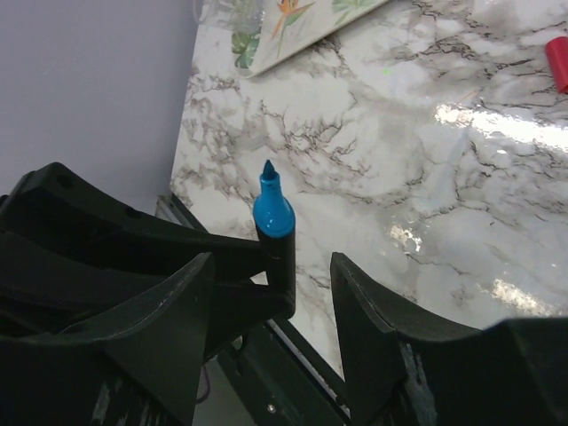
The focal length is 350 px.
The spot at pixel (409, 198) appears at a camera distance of 28.6 cm.
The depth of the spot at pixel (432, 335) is 6.1 cm.
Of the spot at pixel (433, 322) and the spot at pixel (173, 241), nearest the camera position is the spot at pixel (433, 322).
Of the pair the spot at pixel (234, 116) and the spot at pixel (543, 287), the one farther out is the spot at pixel (234, 116).
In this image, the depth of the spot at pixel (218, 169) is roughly 53.6 cm.
